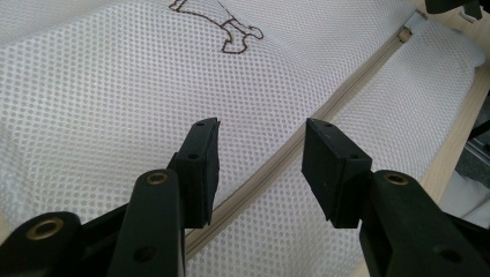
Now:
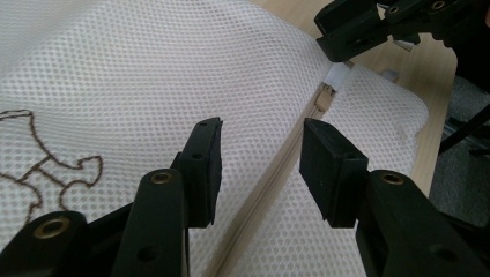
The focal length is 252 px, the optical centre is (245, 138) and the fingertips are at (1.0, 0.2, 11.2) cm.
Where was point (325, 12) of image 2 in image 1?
out of view
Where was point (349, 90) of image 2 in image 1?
[420, 36]
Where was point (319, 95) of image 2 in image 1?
[392, 41]
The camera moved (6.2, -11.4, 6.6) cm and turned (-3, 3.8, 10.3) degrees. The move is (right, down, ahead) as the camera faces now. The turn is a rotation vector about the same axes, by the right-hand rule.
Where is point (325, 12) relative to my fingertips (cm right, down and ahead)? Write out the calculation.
In image 1: out of view, so can't triangulate
Depth ≈ 18.6 cm
Right of the camera ≈ 6.0 cm
Down from the camera ≈ -9.5 cm
From the fingertips = (right, down, depth) − fingertips = (6.0, -9.5, 18.6) − (1.0, 0.2, 11.2) = (5.0, -9.7, 7.4) cm
If I closed now, would that point be between the fingertips? no
